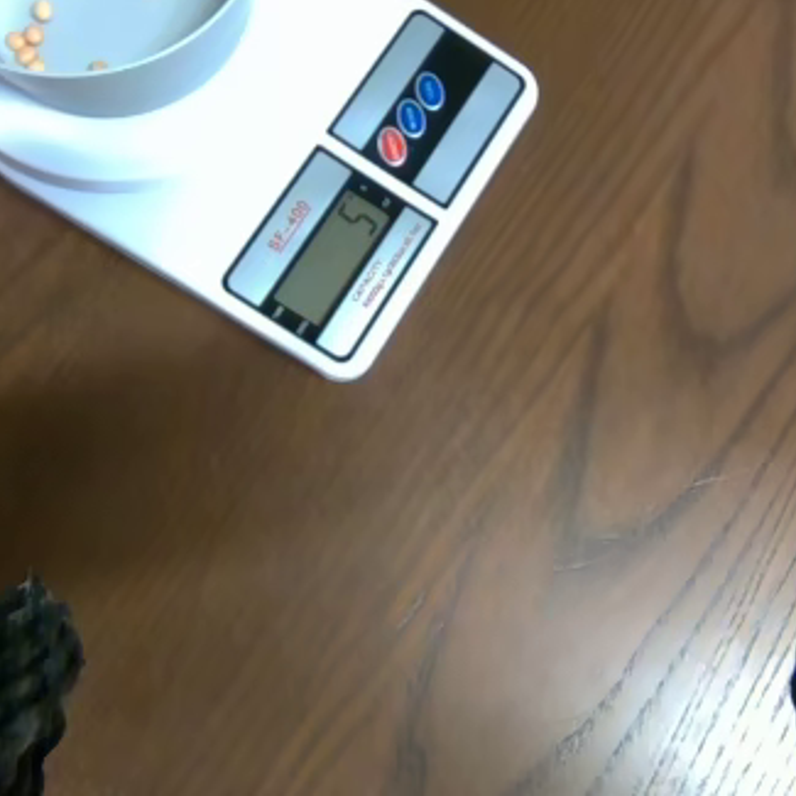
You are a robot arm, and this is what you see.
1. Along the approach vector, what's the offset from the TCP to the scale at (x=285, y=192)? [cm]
22.7 cm forward.
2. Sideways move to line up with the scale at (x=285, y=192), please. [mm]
Looks like 59 mm to the left.
